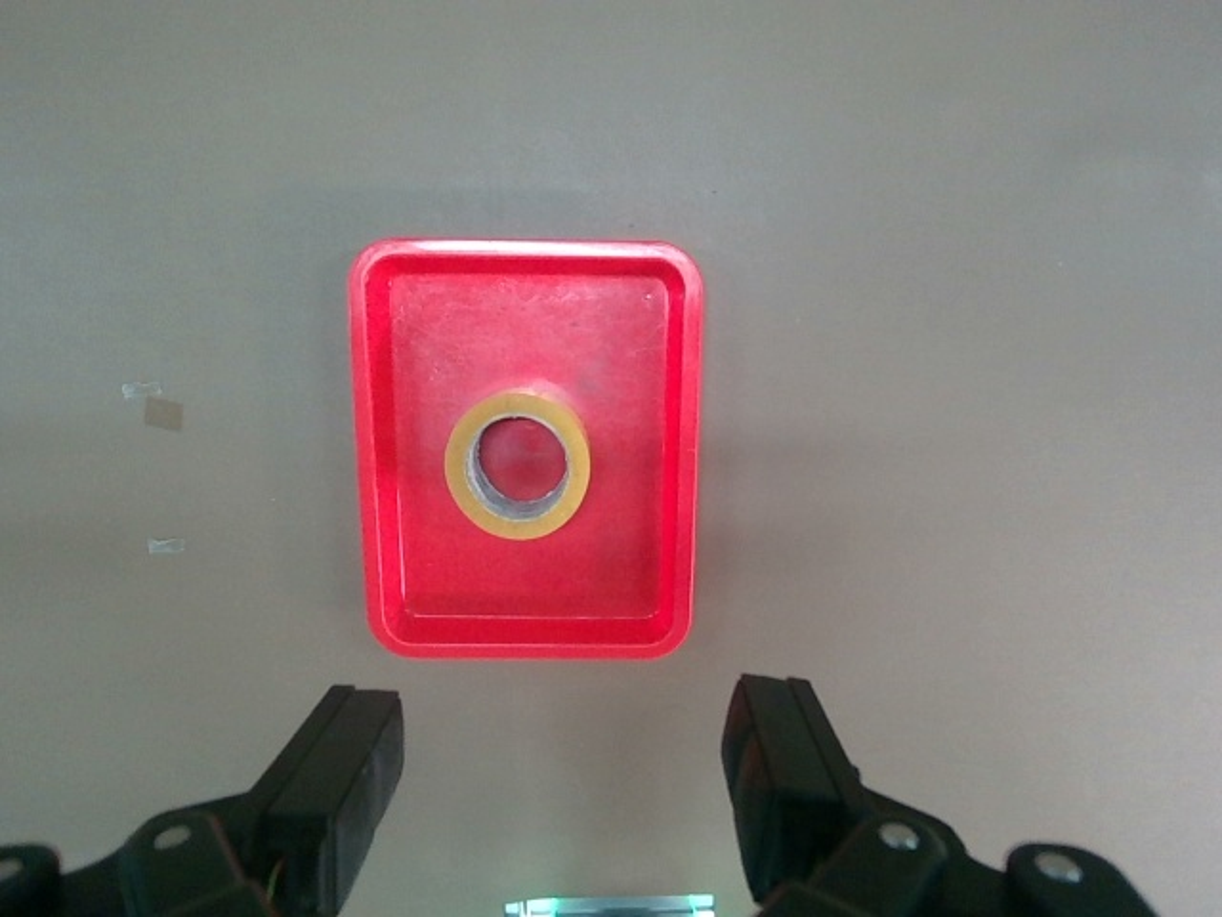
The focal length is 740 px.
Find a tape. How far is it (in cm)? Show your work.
Position in the image: (506, 516)
Edges: (517, 390), (517, 539)
Span in pixels = 539 - 390 = 149 px
True span ≈ 11.4 cm
Depth = focal length * true span / span in pixels = 740 * 11.4 / 149 = 56.6 cm
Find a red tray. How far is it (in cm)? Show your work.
Position in the image: (527, 371)
Edges: (526, 241), (526, 656)
Span in pixels = 656 - 241 = 415 px
True span ≈ 32.8 cm
Depth = focal length * true span / span in pixels = 740 * 32.8 / 415 = 58.5 cm
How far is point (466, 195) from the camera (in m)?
0.561
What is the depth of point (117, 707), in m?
0.643
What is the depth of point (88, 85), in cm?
54.1
